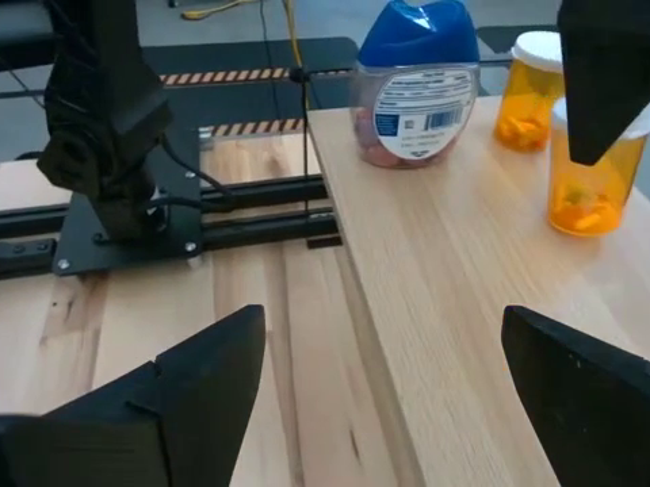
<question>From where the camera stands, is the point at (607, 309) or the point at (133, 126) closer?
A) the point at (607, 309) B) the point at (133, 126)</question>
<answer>A) the point at (607, 309)</answer>
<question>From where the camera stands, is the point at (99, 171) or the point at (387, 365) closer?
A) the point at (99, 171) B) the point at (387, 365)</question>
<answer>B) the point at (387, 365)</answer>
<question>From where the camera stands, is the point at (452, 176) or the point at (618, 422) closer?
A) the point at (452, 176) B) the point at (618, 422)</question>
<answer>B) the point at (618, 422)</answer>
